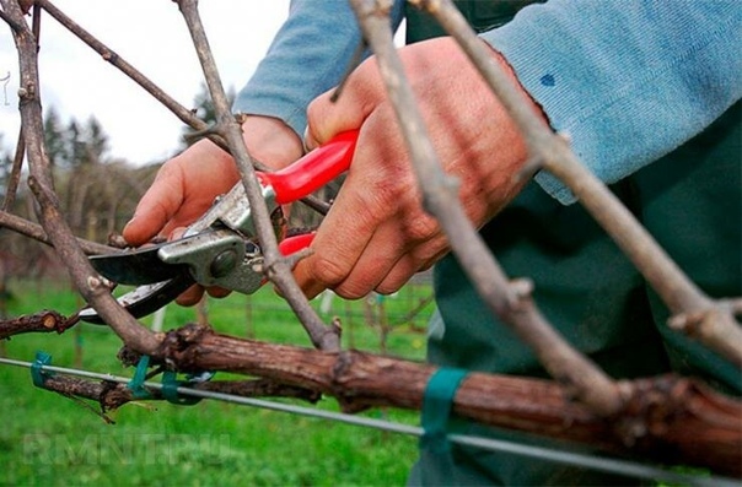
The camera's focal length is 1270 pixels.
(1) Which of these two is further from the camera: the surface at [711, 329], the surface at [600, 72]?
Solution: It's the surface at [600, 72].
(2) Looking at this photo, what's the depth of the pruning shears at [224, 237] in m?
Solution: The camera is 0.60 m from the pruning shears at [224, 237].
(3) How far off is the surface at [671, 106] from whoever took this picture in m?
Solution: Estimated at 0.57 m.
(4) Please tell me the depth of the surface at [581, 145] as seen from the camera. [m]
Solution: I'd estimate 0.57 m.
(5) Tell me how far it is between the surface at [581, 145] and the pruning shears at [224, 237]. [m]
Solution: Best guess: 0.17 m.
